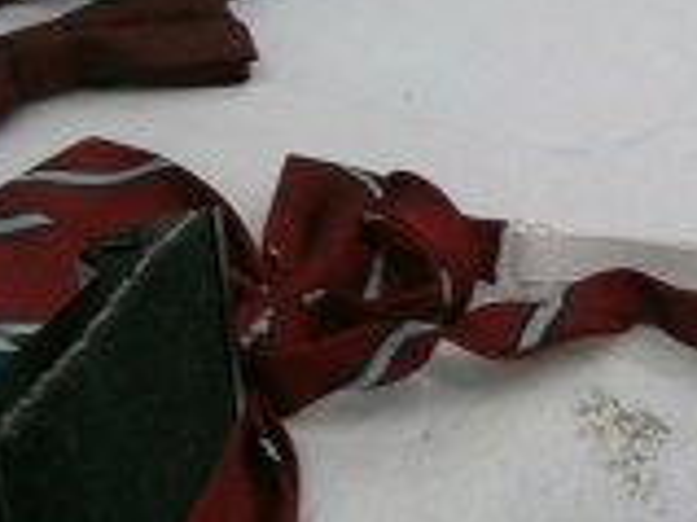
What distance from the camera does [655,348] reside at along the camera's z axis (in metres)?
0.19

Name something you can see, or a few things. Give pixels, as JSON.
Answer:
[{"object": "striped bow tie", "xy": [317, 278]}]

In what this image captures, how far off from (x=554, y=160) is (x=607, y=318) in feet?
0.25

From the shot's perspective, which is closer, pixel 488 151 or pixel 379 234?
pixel 379 234

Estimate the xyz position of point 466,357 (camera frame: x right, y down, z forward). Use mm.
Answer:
(25, 20, 196)

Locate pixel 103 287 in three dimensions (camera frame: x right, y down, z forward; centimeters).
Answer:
(-2.0, 0.2, 8.5)

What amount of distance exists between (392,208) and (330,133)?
0.247ft

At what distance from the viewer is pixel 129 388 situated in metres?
0.08

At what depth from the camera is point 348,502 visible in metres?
0.17

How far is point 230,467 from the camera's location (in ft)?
0.55

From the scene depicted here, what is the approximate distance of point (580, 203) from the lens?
23.8cm

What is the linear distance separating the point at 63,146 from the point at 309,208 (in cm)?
9.0

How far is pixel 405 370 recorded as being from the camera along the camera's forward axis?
0.594ft

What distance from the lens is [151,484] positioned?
86mm

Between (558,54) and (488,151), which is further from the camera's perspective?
(558,54)

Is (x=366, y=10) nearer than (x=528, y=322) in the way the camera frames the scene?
No

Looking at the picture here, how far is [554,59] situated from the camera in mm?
308

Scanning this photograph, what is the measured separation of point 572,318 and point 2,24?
25.1cm
